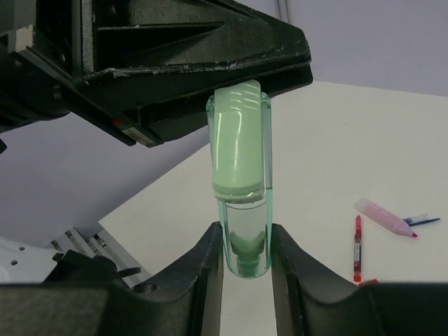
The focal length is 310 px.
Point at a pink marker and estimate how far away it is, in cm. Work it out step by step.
Pixel: (395, 224)
Opposite edges: (357, 201), (416, 237)
Span in the image = √((416 - 357)² + (237 - 201)²) = 69 px
True span ≈ 10.4 cm
Depth = focal length × true span / span in the image = 310 × 10.4 / 69 = 46.7 cm
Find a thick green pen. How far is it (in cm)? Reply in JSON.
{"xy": [238, 109], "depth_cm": 11.9}
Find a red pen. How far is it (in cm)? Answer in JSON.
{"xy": [356, 270], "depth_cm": 40.9}
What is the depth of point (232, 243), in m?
0.134
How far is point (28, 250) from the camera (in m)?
0.331
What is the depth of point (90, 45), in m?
0.109
